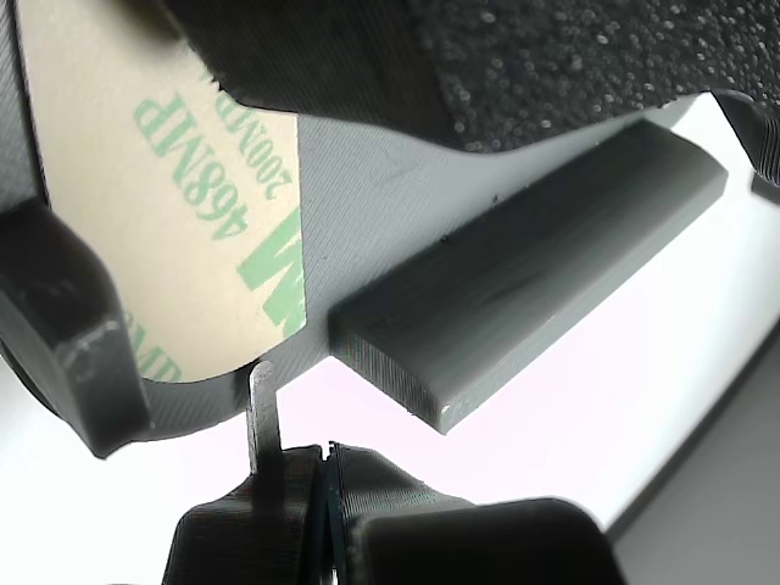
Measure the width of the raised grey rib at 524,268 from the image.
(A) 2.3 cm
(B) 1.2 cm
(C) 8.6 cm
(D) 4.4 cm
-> A
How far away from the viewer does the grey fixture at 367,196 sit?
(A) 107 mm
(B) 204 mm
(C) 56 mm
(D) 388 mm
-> A
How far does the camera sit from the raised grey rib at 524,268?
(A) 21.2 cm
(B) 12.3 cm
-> B
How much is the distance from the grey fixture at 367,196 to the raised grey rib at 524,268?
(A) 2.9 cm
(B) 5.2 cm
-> A
